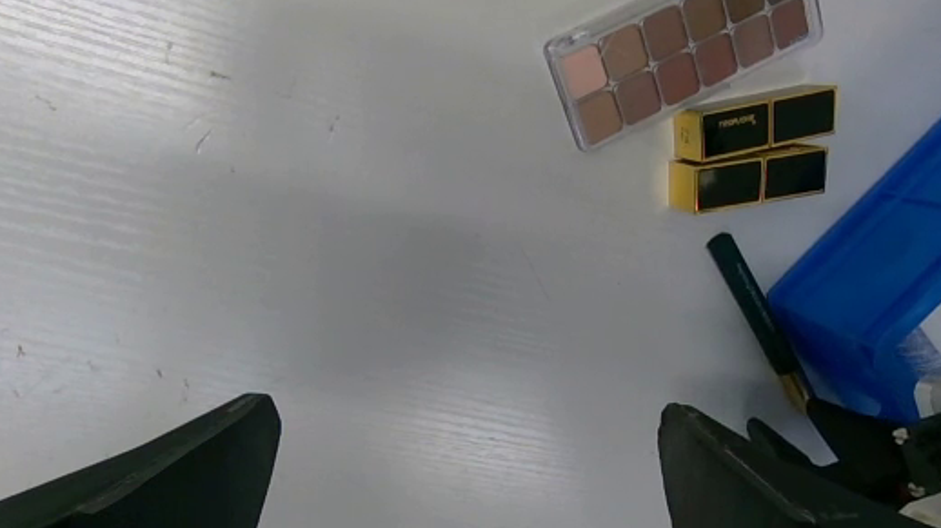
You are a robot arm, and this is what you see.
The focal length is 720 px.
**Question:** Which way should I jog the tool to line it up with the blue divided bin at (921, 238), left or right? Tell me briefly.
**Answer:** Right for the blue divided bin at (921, 238).

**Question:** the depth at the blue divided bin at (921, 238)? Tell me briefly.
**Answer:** Around 13.3 inches.

